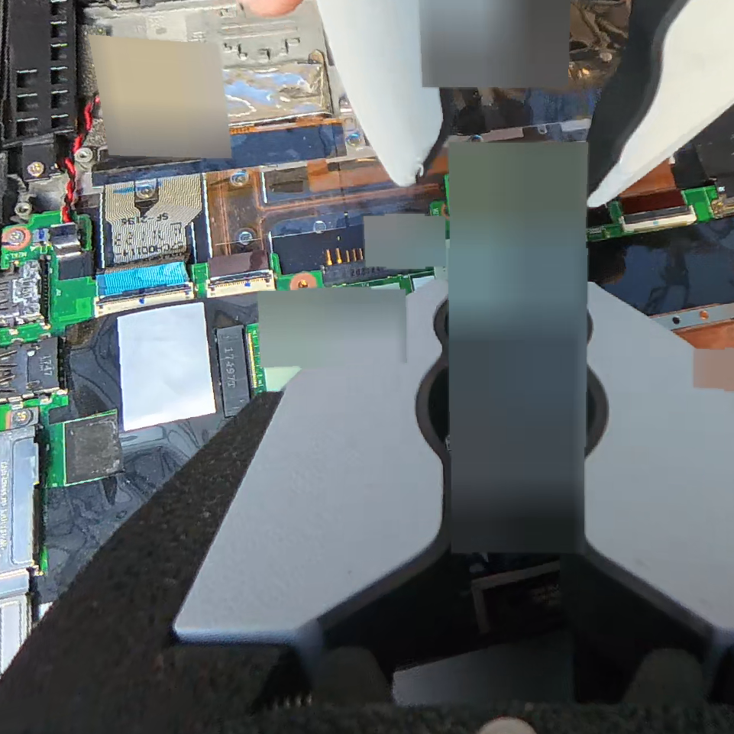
Give the depth of point (136, 430) relative to the camera. (Unit: inches) Tell me briefly.
Answer:
Depth: 6.3 inches.
Quick sanity check: point (720, 451) more than 7.1 inches out from the camera?
Answer:
nope
i need the depth for point (640, 153)
(Unit: inches) Answer in a sentence.
Answer:
Point (640, 153) sits about 3.9 inches away.
How much is the distance from point (720, 451) to point (640, 153)? (Unit: inches) Tell me briefly.
Answer:
roughly 2.2 inches
Could you estimate how far point (100, 669) is from the camera? (Unit: inches) Tell me briefly.
Answer:
Looks like 2.7 inches.
How much distance separates the camera from point (304, 91)? (Unit: inches) Tell me briefly.
Answer:
7.2 inches or so.
